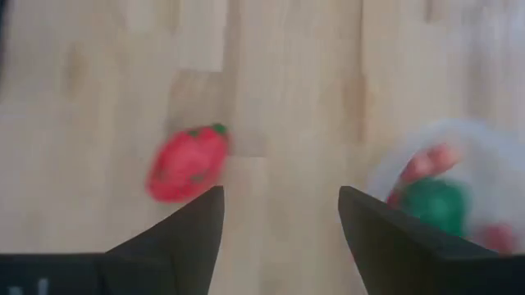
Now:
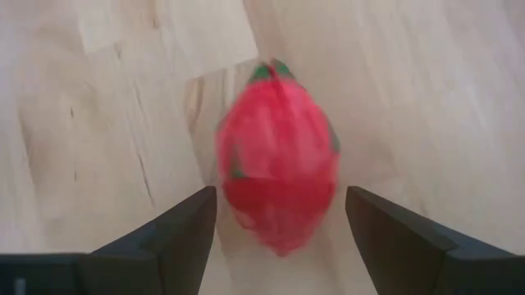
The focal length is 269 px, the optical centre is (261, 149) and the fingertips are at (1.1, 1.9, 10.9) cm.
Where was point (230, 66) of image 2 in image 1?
[205, 72]
